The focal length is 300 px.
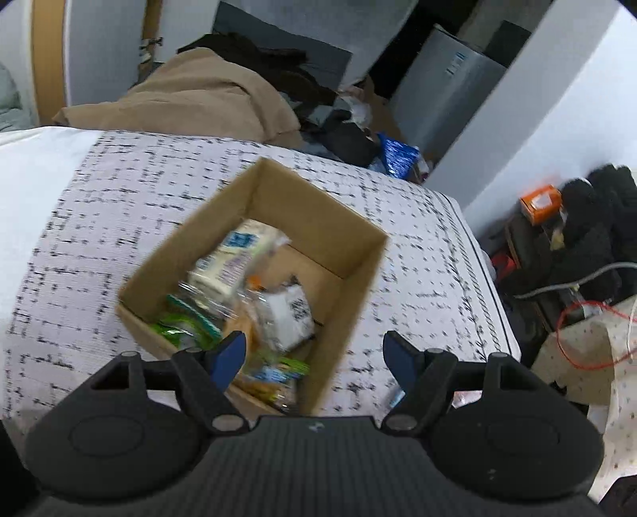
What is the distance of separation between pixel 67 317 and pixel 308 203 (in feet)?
0.88

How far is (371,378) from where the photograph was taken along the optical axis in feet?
0.95

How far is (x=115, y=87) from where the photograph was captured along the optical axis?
86.0 centimetres

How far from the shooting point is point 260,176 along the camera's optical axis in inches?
11.54

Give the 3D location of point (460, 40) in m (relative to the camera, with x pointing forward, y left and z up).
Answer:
(0.946, -0.672, 1.034)

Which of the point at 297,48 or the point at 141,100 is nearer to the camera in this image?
the point at 141,100

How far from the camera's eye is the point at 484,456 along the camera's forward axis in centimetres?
4.3

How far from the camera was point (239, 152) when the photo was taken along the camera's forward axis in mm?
412

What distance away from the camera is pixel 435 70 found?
41.96 inches

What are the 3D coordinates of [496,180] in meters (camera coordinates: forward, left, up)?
(0.718, -0.527, 0.245)

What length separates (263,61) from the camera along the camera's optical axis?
3.901 feet

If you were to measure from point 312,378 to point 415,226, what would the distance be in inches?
12.49

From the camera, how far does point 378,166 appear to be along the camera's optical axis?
1160 mm

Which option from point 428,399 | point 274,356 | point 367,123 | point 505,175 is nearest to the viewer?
point 428,399

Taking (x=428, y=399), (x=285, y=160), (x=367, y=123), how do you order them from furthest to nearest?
(x=367, y=123) > (x=285, y=160) > (x=428, y=399)

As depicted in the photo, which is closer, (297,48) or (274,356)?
(274,356)

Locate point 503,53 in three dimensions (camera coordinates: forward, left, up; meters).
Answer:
(1.019, -0.997, 1.122)

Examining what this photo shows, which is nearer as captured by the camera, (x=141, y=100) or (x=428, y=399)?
(x=428, y=399)

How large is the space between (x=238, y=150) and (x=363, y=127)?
1370 millimetres

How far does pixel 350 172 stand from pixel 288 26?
152.0cm

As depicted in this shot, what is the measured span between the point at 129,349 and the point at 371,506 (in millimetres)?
256

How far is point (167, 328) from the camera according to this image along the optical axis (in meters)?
0.22

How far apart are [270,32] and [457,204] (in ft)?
4.92
